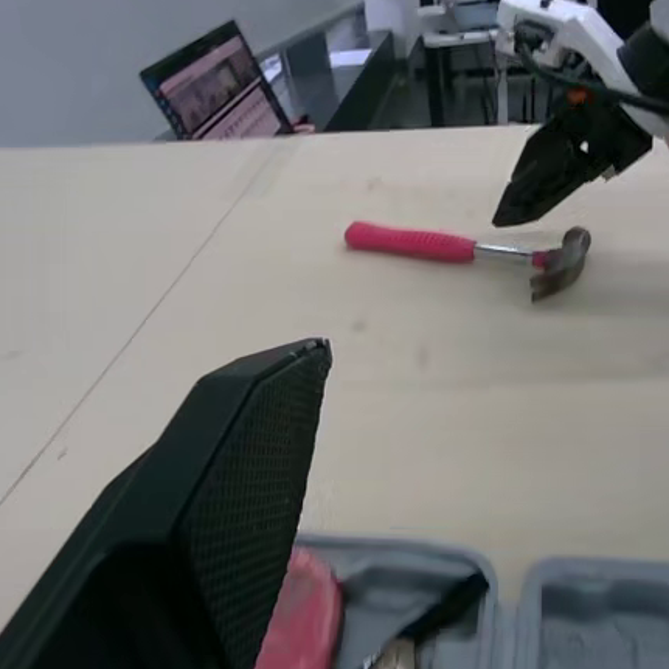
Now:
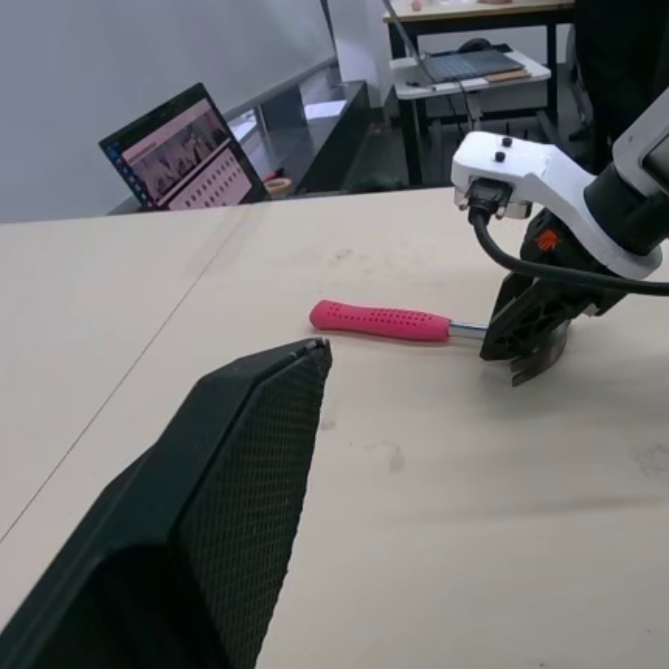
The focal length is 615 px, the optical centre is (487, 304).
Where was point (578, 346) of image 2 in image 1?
[593, 270]
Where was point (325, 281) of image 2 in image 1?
[357, 207]
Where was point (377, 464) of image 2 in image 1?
[406, 362]
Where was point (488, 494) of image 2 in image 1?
[506, 389]
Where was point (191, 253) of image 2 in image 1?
[230, 179]
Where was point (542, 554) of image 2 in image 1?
[553, 438]
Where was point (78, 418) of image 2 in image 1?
[134, 316]
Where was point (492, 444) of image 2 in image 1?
[511, 349]
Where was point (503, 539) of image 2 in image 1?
[518, 425]
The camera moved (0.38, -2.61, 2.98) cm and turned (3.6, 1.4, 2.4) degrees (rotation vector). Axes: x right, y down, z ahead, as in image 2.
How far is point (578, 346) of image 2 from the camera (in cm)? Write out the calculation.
Same point in image 1: (593, 270)
Lens distortion: small
With the camera's turn undone = (593, 270) rotated by (-3.6, -1.4, -2.4) degrees = (577, 305)
Shift in y = 305 - 346 = -41 px
Pixels from centre = 305 - 304 = 1 px
Depth = (focal length · move down - pixels from centre · move ahead) / shift = (615 · (-2.61) - 1 · 2.98) / (-41) = (-1605.15 - 2.98) / (-41) = -1608.13 / (-41) = 39.2 cm
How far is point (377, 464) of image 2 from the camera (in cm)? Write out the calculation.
Same point in image 1: (406, 362)
Lens distortion: small
With the camera's turn undone = (406, 362) rotated by (-3.6, -1.4, -2.4) degrees = (393, 405)
Shift in y = 405 - 464 = -59 px
Pixels from centre = 405 - 304 = 101 px
Depth = (focal length · move down - pixels from centre · move ahead) / shift = (615 · (-2.61) - 101 · 2.98) / (-59) = (-1605.15 - 300.98) / (-59) = -1906.13 / (-59) = 32.3 cm
